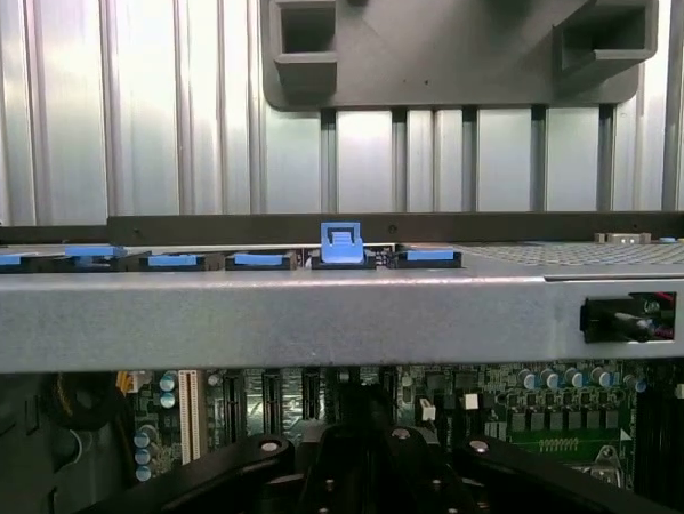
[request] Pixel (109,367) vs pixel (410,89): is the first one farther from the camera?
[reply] no
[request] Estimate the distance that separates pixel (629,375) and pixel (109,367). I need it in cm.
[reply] 26.1 cm
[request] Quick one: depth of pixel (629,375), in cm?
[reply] 24.4 cm
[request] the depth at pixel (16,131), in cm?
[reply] 24.3 cm
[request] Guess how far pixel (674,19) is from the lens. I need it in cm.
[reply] 25.4 cm
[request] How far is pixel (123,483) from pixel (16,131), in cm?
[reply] 19.9 cm
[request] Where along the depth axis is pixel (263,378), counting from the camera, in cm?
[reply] 23.7 cm
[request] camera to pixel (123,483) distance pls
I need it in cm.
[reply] 23.5 cm
